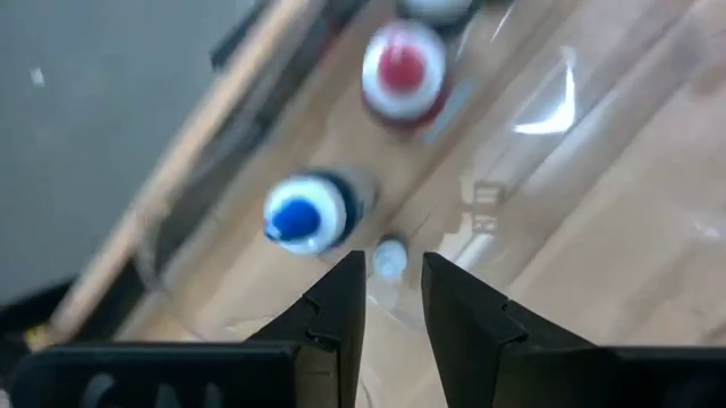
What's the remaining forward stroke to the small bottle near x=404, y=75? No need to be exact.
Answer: 1 inch
